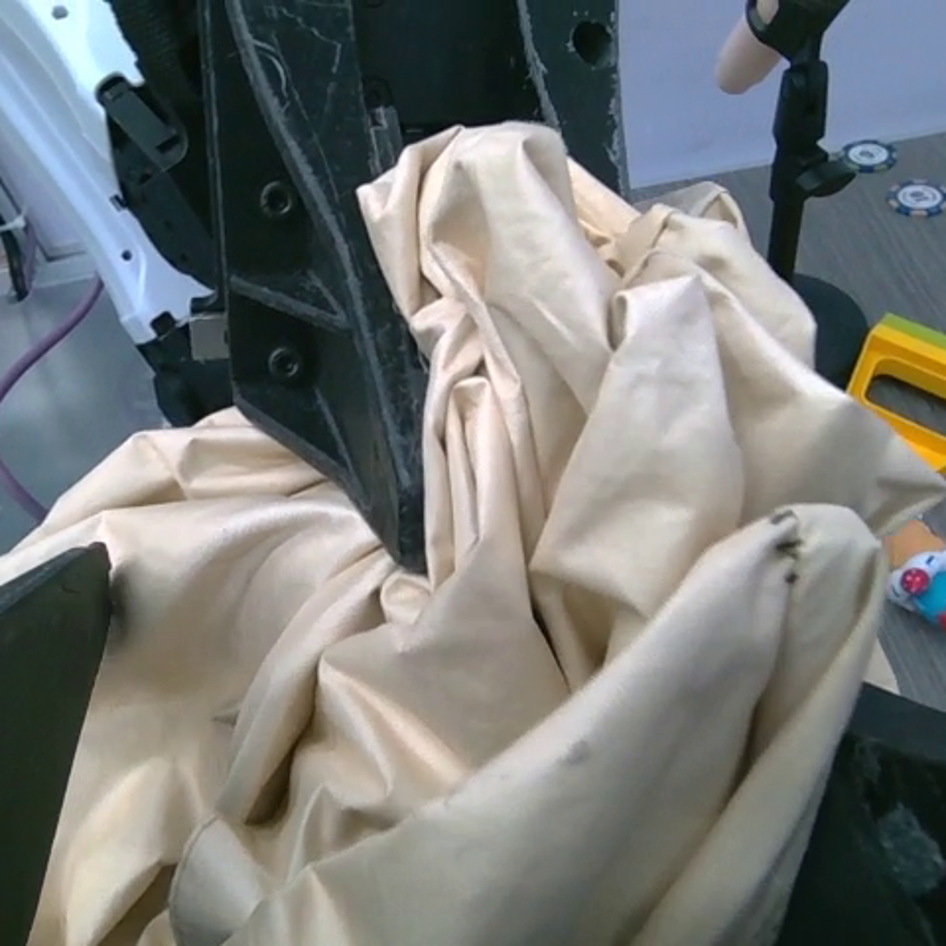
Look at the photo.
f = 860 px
The fabric at (546, 592), left or right of the fingertips, and how much? (in cm)
Answer:
Looks like 2.1 cm to the right.
What distance separates the fabric at (546, 592) from the camera? (in cm)
Answer:
8.4 cm or so.
